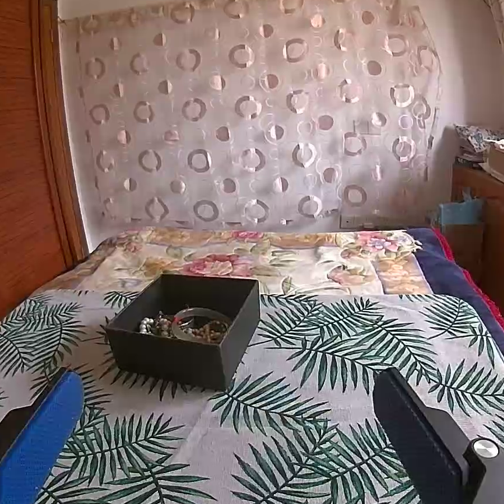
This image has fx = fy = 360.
Distance of the floral bedspread at pixel (286,261) from the lens (cm)? Number only. 128.3
Let me know the depth of the box at pixel (186,362). I need it in cm. Number only. 32.4
is the box at pixel (186,362) thinner than 8.4 centimeters across
True or false? false
how far is the floral bedspread at pixel (286,261) from the box at pixel (186,362) in real life
I need it in cm. Number only. 99.8
